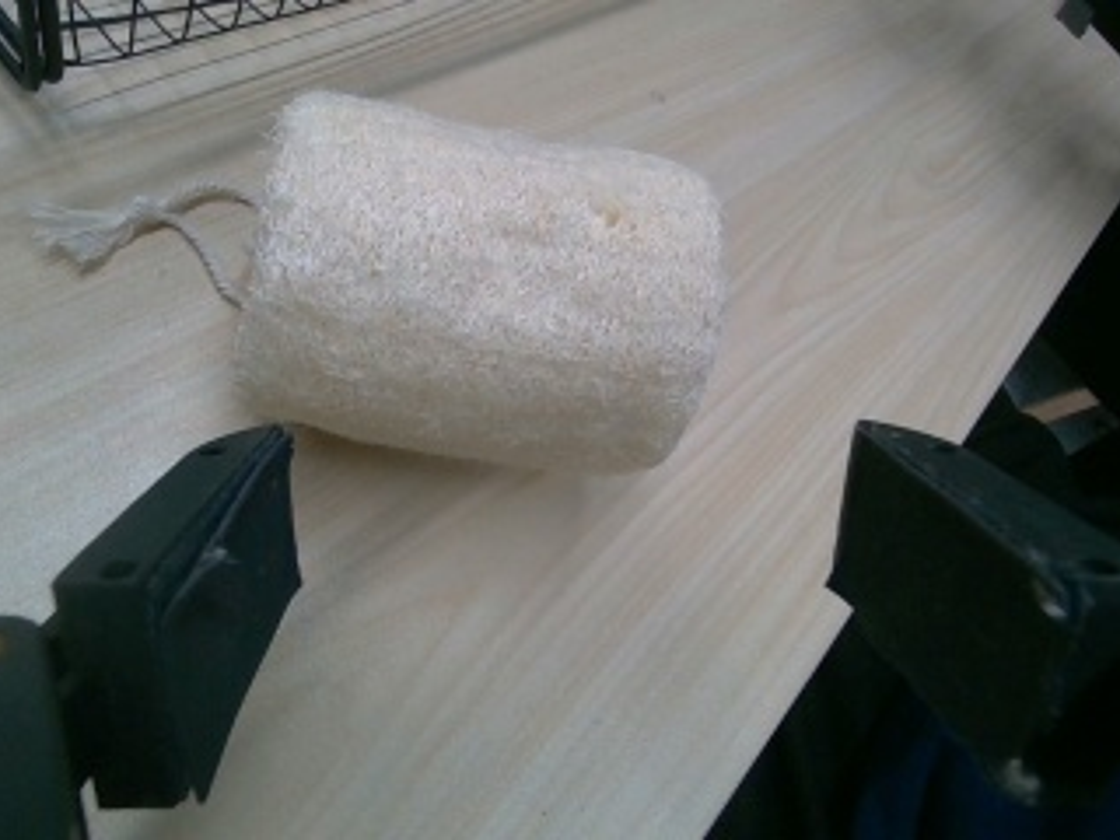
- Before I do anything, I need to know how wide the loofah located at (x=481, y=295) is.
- 8.0 centimeters
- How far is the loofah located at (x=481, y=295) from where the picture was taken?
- 12.7 centimeters
